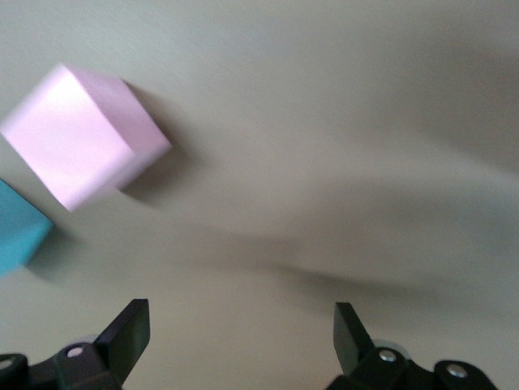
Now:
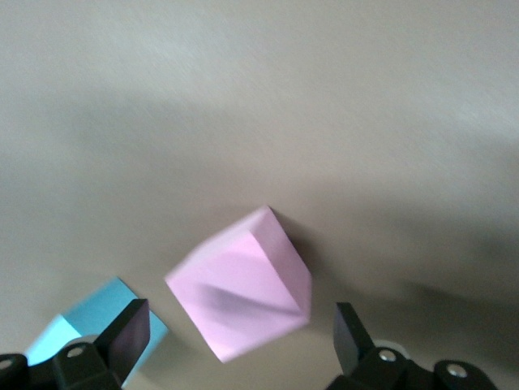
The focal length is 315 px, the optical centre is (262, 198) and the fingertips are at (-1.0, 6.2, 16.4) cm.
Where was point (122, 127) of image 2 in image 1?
out of view
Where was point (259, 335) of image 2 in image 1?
[92, 171]
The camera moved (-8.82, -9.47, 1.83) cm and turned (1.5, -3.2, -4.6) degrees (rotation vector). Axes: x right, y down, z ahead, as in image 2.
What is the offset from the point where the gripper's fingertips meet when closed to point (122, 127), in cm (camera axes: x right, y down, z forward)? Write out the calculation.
Same point in image 1: out of view, so can't triangulate
Estimated depth ≈ 23.2 cm
Right of the camera = (x − centre x) × depth / focal length = (122 − 262) × 23.2 / 315 = -10.3 cm
Down from the camera = (y − centre y) × depth / focal length = (127 − 198) × 23.2 / 315 = -5.2 cm
From the fingertips = (right, down, depth) − fingertips = (-10.3, -5.2, 23.2) − (-1.0, 6.2, 16.4) = (-9.3, -11.4, 6.8) cm
Between the fingers? no
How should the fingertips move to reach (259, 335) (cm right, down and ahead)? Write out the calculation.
Same point in image 1: (92, 171)
Lens distortion: small
With the camera's turn undone = (92, 171) rotated by (-1.5, 3.2, 4.6) degrees = (117, 167)
Shift in y = 167 − 335 = -168 px
Pixels from centre = 167 − 198 = -31 px
Depth = (focal length × move down − pixels from centre × move ahead) / shift = (315 × (-9.47) − (-31) × 1.83) / (-168) = (-2983.05 − (-56.73)) / (-168) = -2926.32 / (-168) = 17.4 cm
Right of the camera = (x − centre x) × depth / focal length = (259 − 262) × 17.4 / 315 = -0.2 cm
Down from the camera = (y − centre y) × depth / focal length = (335 − 198) × 17.4 / 315 = 7.6 cm
From the fingertips = (right, down, depth) − fingertips = (-0.2, 7.6, 17.4) − (-1.0, 6.2, 16.4) = (0.8, 1.4, 1.0) cm
Between the fingers? maybe
